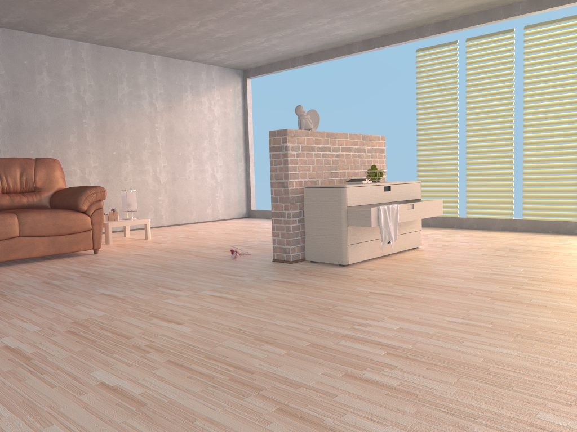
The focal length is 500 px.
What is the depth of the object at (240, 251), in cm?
447.5
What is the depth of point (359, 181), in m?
4.09
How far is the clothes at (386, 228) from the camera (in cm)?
375.0
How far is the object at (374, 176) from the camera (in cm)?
438.7
